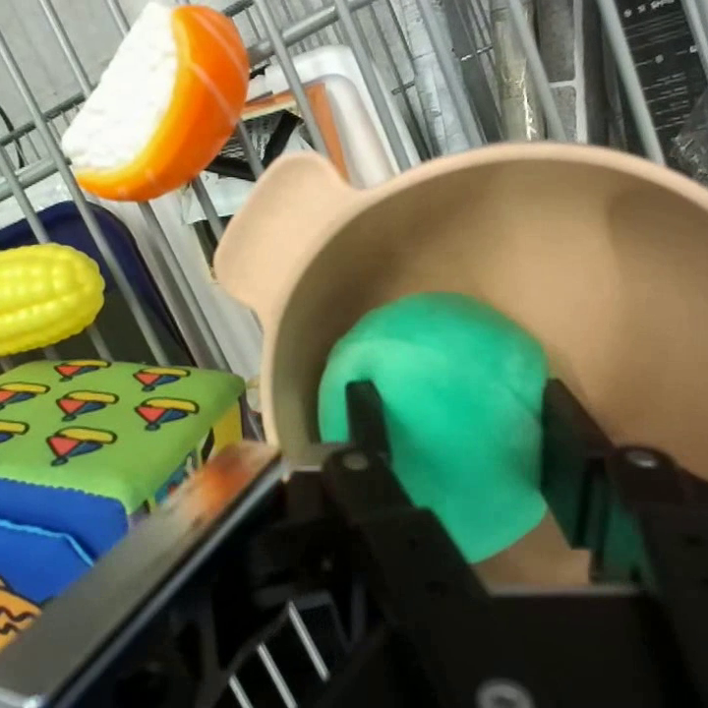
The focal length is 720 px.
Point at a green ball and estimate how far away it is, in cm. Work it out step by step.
Position in the image: (451, 362)
Endpoints: (354, 326), (539, 481)
Size in the image = sqrt((539 - 354)**2 + (481 - 326)**2) = 241 px
Actual size ~ 5.5 cm
Distance from the camera = focal length * actual size / size in the image = 720 * 5.5 / 241 = 16.4 cm
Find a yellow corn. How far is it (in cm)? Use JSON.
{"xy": [2, 303], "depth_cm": 21.1}
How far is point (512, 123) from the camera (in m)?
0.69
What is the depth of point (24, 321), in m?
0.21
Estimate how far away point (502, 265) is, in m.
0.17
